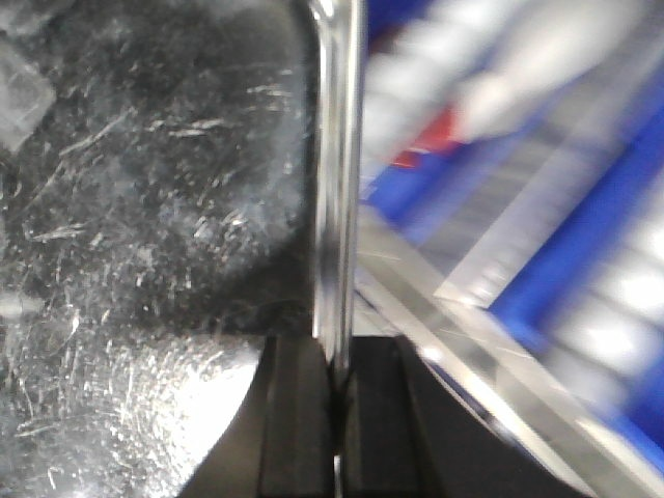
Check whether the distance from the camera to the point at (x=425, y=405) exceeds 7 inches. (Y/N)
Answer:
N.
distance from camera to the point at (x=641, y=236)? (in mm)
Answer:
263 millimeters.
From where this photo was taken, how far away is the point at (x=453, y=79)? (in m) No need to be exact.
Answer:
0.31 meters.
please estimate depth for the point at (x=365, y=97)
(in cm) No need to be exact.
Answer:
31 centimeters.
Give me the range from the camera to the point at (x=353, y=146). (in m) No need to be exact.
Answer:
0.13 meters.
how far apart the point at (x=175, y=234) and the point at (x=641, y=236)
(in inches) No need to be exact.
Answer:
9 inches.
